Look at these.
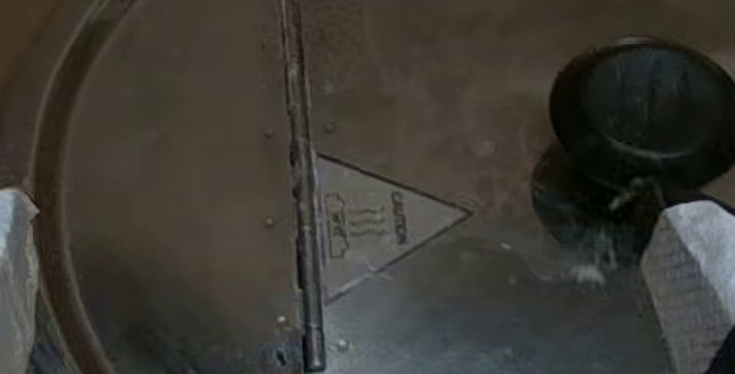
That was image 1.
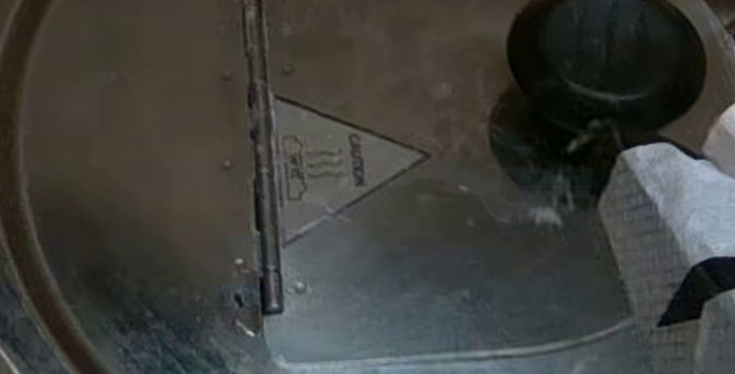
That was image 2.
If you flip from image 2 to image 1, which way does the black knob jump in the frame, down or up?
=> down
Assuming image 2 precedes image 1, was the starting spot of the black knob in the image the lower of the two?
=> no
